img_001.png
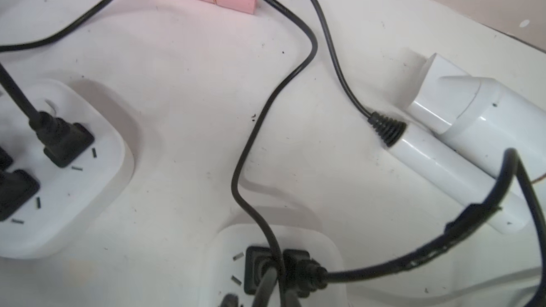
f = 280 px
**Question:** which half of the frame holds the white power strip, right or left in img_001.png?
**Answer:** left

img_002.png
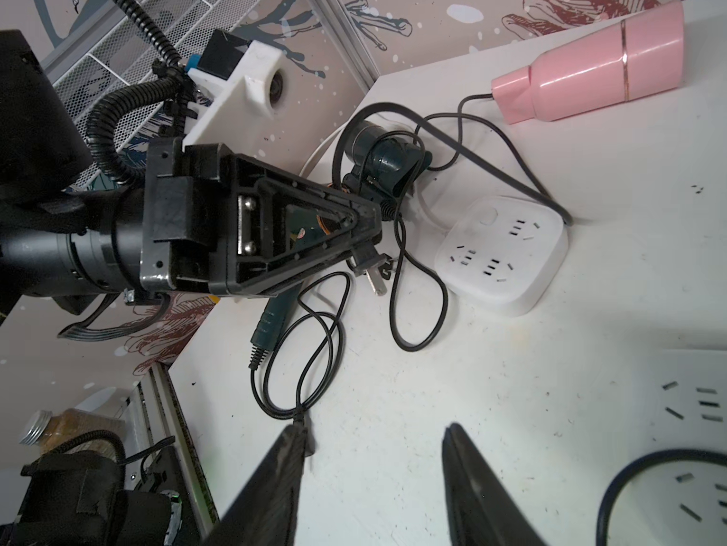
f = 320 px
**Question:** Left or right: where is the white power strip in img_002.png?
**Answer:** right

